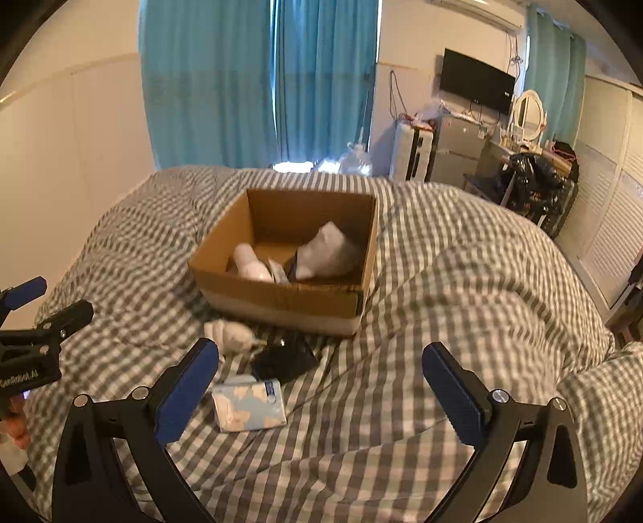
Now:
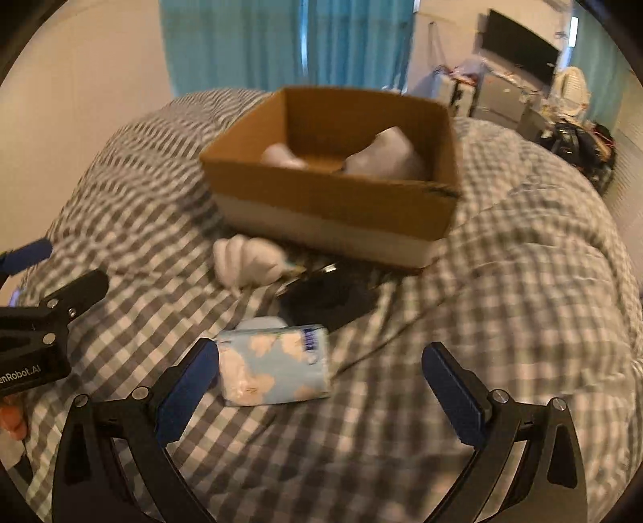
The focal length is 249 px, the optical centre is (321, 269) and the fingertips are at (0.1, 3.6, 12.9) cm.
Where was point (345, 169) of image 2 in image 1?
[296, 259]
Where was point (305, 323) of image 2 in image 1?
[268, 378]
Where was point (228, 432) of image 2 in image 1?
[222, 449]
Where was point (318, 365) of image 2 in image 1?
[277, 404]
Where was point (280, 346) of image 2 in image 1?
[252, 392]
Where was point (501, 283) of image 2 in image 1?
[404, 343]
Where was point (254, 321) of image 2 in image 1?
[236, 378]
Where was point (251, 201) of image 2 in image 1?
[227, 296]
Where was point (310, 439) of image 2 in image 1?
[275, 451]
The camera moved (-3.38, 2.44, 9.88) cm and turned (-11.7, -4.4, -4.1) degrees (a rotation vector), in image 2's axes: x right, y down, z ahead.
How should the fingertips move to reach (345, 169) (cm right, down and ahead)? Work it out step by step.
In image 1: (296, 259)
Lens distortion: too large to triangulate
Depth by eye: about 27.7 cm
Right of the camera: about 2.8 cm
Down from the camera: about -11.8 cm
From the fingertips = (right, down, depth) - fingertips = (2.8, -11.8, 27.7) - (0.1, 3.6, 12.9) = (2.7, -15.4, 14.8) cm
Would closing now pinch that exact spot? no
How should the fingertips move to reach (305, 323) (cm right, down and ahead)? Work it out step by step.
In image 1: (268, 378)
Lens distortion: too large to triangulate
Depth by eye: about 18.4 cm
Right of the camera = (x - centre x) * depth / focal length = (305 - 321) * 18.4 / 249 = -1.2 cm
Down from the camera = (y - centre y) * depth / focal length = (323 - 269) * 18.4 / 249 = 4.0 cm
From the fingertips = (right, down, depth) - fingertips = (-1.2, 4.0, 18.4) - (0.1, 3.6, 12.9) = (-1.3, 0.4, 5.5) cm
Would closing now pinch that exact spot? no
